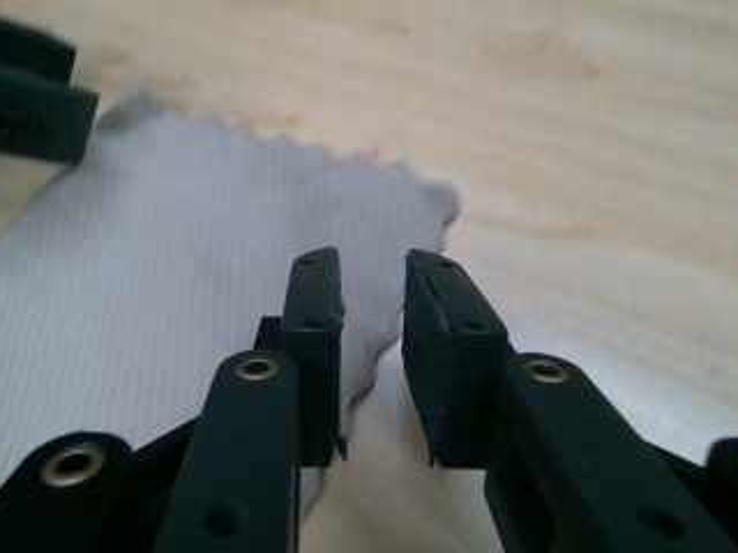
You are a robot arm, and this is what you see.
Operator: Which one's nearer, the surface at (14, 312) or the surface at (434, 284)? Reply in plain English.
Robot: Looks like the surface at (434, 284).
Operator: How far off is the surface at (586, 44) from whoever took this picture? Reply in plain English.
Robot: About 17.6 centimeters.
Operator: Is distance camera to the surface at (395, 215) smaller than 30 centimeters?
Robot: yep
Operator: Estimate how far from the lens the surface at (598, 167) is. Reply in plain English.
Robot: Close to 14.9 centimeters.
